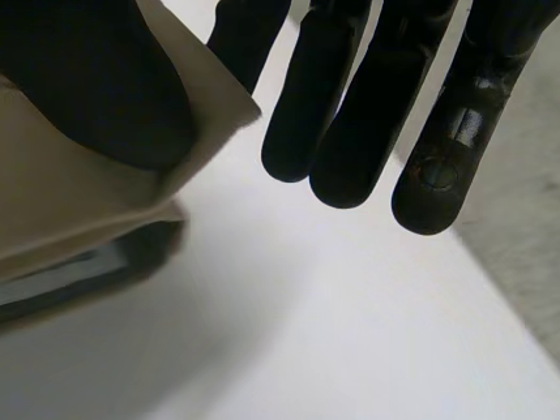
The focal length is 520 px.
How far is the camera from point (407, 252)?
48.9cm

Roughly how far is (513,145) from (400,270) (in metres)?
0.188

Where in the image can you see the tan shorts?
[28,192]

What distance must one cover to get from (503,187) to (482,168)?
0.093 feet

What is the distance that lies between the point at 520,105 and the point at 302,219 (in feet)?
0.884

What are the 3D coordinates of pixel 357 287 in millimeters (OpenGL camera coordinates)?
(62, -63, -417)

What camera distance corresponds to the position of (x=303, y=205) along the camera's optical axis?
0.424 metres

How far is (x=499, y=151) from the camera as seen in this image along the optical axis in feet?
1.762

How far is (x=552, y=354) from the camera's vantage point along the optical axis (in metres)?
0.559

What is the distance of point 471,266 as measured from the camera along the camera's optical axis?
1.812 ft

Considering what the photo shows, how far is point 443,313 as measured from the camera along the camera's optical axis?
477mm

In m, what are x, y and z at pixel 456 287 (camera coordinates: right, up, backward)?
(0.175, -0.078, -0.514)

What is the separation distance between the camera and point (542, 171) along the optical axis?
52.3 cm

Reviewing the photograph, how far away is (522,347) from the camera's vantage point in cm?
53.5
